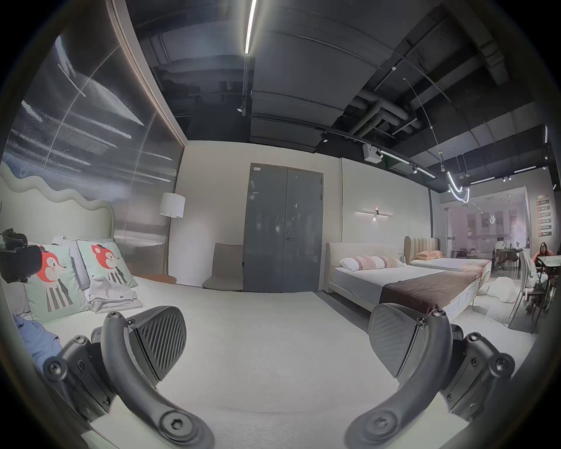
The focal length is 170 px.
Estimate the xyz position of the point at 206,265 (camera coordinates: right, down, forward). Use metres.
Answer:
(-1.260, 0.689, 2.604)

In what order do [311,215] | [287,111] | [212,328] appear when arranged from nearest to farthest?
[212,328] → [287,111] → [311,215]

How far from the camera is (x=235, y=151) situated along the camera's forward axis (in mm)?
2870

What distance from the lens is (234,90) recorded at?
8.141 ft

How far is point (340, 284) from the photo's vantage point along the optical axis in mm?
2454

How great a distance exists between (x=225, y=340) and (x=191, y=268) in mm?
2382

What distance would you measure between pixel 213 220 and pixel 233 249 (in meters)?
0.942

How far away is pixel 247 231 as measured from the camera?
110.72 inches

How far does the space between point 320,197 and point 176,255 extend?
9.353ft

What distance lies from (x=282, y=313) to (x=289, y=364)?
0.452 metres

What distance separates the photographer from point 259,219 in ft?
9.410

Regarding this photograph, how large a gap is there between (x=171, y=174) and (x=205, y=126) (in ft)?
4.182

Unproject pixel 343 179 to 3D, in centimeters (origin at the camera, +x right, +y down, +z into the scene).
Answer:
(130.3, -96.1, 322.6)

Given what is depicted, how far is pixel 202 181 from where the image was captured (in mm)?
2712

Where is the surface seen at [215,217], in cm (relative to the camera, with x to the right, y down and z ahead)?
(-112.2, -13.4, 270.7)

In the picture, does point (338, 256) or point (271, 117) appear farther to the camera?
point (338, 256)

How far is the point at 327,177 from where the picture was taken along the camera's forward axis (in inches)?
125.36

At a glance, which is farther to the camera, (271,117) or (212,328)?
(271,117)

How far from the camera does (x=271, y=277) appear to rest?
111.58 inches

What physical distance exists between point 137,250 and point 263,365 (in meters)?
2.088

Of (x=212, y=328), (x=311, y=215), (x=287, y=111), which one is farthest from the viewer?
(x=311, y=215)

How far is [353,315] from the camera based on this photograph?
184.1 cm
